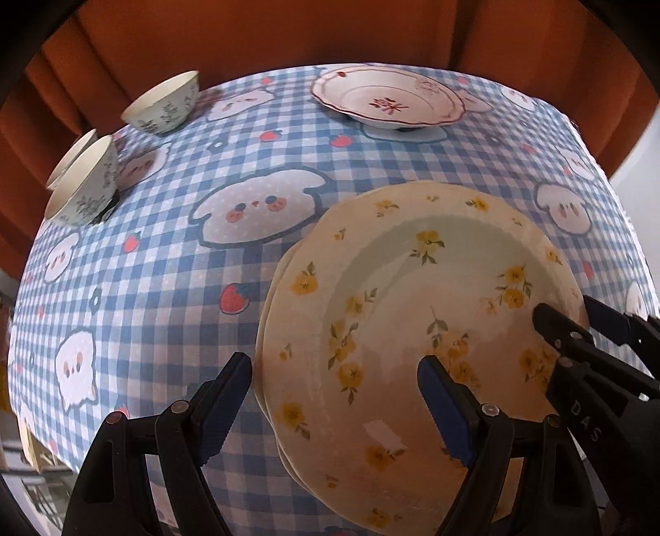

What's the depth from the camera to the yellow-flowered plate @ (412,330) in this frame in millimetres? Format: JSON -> {"value_mm": 140}
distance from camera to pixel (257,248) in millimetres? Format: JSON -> {"value_mm": 180}
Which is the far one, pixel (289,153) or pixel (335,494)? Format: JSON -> {"value": "pixel (289,153)"}
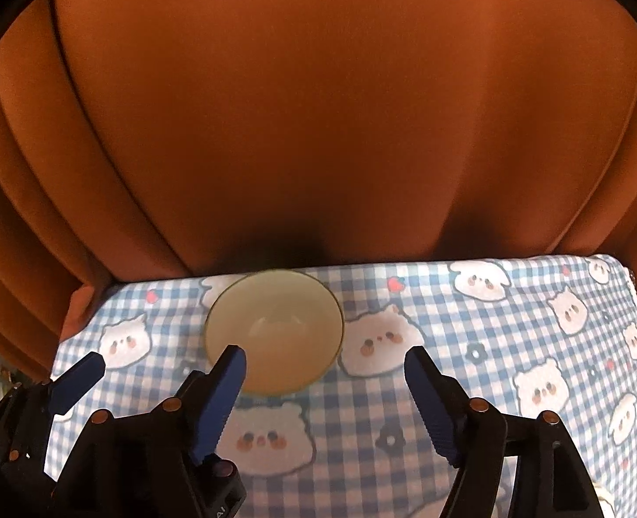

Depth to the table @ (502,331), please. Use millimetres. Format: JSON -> {"value_mm": 280}
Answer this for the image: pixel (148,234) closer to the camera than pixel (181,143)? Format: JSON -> {"value": false}
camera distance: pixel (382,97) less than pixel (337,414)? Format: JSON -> {"value": true}
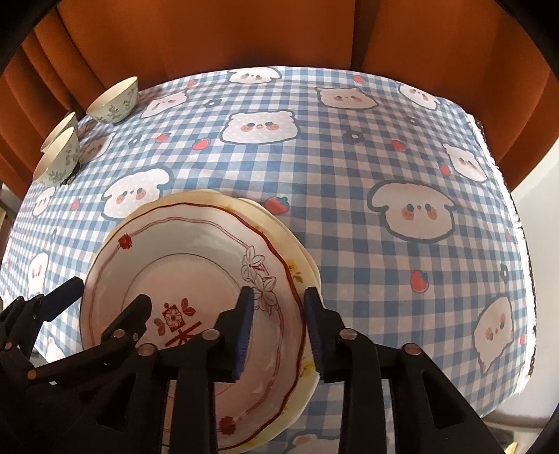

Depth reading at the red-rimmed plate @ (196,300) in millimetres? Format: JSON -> {"value_mm": 136}
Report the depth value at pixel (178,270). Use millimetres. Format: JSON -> {"value_mm": 143}
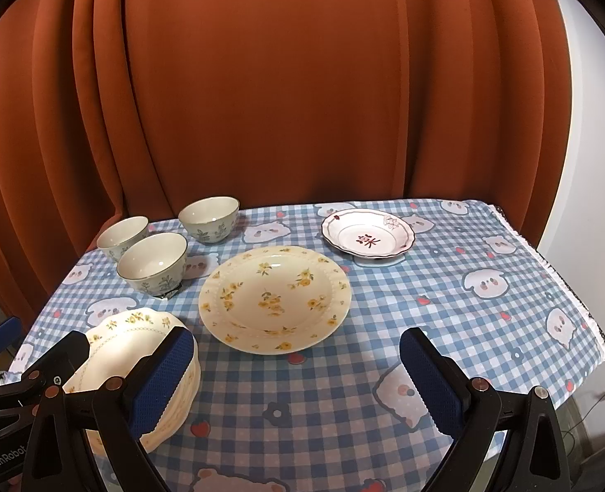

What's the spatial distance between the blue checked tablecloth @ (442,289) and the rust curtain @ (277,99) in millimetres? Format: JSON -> {"value_mm": 482}
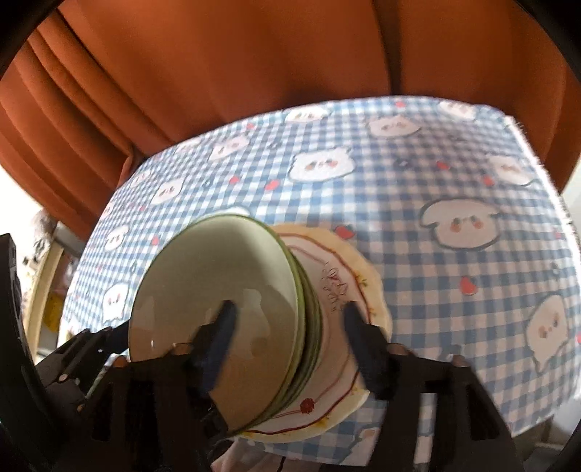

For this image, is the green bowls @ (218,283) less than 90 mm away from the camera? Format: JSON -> {"value": false}
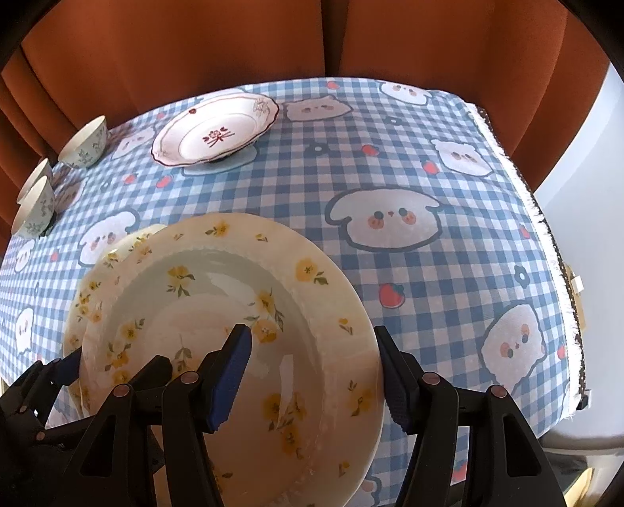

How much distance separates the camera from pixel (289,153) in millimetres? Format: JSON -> {"value_mm": 278}
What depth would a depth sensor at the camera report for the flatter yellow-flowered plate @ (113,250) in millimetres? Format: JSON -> {"value_mm": 177}
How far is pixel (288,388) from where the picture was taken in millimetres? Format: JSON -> {"value_mm": 109}
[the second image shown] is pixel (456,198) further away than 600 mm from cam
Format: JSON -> {"value": false}
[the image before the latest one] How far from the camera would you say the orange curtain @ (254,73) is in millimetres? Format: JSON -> {"value_mm": 366}
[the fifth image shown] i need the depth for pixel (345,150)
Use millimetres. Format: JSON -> {"value_mm": 327}
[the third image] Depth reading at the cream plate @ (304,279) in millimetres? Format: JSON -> {"value_mm": 116}
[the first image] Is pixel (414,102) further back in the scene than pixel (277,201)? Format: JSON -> {"value": true}
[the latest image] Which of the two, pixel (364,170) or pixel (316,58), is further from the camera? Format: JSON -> {"value": "pixel (316,58)"}
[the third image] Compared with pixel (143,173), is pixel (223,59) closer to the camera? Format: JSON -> {"value": false}
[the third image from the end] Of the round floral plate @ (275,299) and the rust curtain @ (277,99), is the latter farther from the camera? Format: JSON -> {"value": true}
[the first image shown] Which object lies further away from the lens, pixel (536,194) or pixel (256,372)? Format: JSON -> {"value": "pixel (536,194)"}
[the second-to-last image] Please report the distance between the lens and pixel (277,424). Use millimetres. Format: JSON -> {"value_mm": 128}
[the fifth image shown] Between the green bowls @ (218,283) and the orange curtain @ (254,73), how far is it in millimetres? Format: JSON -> {"value_mm": 456}
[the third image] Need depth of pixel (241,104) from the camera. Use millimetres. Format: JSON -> {"value_mm": 286}
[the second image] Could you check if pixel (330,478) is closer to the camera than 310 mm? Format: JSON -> {"value": true}
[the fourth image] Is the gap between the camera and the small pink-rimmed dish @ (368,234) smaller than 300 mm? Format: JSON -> {"value": false}
